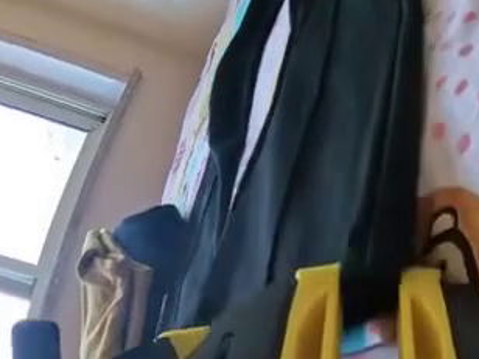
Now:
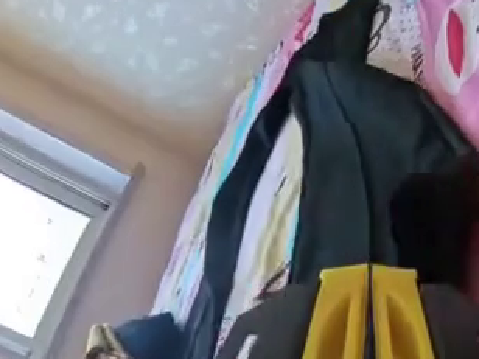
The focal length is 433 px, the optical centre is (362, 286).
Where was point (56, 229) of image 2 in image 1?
[56, 146]
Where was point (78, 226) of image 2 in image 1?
[76, 142]
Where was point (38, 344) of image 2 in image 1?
[43, 269]
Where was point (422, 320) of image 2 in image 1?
moved
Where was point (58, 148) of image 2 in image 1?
[47, 65]
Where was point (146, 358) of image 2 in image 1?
[149, 257]
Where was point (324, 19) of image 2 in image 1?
out of view
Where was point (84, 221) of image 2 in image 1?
[82, 136]
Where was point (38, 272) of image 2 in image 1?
[37, 197]
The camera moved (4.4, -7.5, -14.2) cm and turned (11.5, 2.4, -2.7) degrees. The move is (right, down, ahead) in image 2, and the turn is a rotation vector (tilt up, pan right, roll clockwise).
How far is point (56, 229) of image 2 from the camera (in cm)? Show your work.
Same point in image 1: (56, 146)
Lens distortion: too large to triangulate
Depth by eye: about 179.8 cm
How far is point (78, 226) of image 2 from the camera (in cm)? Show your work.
Same point in image 1: (76, 142)
Lens distortion: too large to triangulate
Depth by eye: about 187.4 cm
